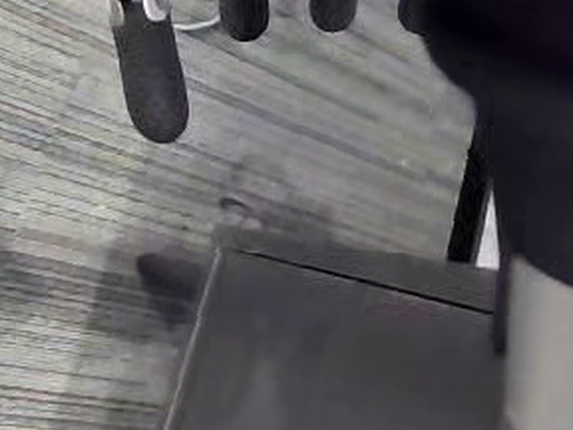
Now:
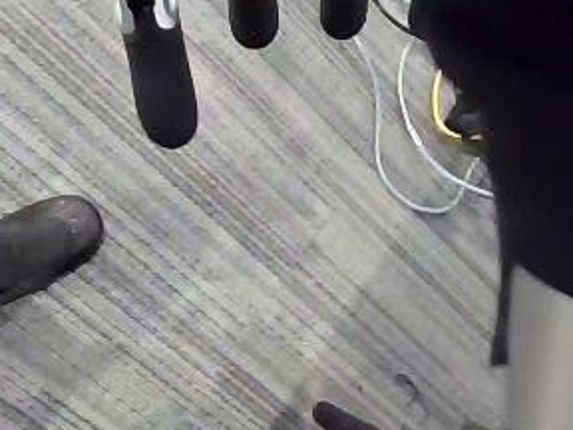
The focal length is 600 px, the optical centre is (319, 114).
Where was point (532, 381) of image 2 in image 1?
on the gripper
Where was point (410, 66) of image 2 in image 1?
out of view
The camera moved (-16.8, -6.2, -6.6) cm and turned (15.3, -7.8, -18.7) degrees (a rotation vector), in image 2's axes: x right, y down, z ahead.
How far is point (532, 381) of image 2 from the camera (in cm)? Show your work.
Match in image 1: it moves with the camera, so can't triangulate
Depth by eye ≈ 7.8 cm
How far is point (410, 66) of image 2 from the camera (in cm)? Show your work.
Match in image 1: out of view, so can't triangulate
Depth by eye ≈ 75.5 cm
